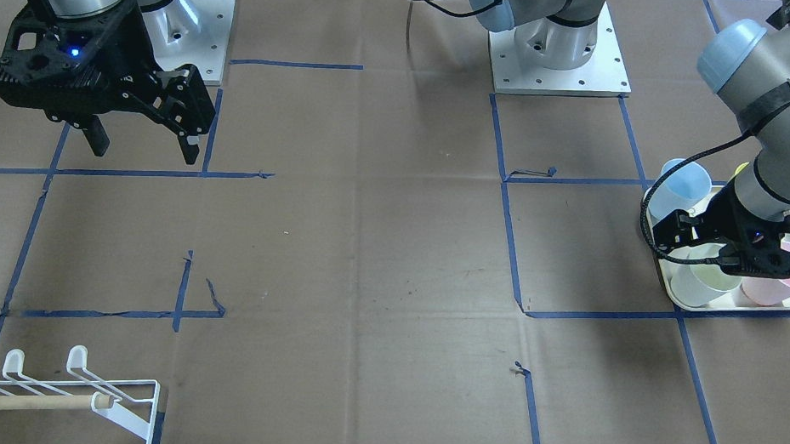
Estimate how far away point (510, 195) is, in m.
0.974
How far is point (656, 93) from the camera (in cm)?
109.6
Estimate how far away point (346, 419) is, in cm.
77.8
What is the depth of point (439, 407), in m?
0.797
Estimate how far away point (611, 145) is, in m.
1.035
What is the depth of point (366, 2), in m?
1.163
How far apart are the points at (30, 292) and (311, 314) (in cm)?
40.2
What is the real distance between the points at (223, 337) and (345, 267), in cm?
20.0
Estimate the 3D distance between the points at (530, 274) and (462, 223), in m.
0.132
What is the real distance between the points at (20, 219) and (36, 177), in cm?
7.8
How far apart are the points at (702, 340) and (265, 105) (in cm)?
79.7
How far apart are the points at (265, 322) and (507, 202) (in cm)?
42.2
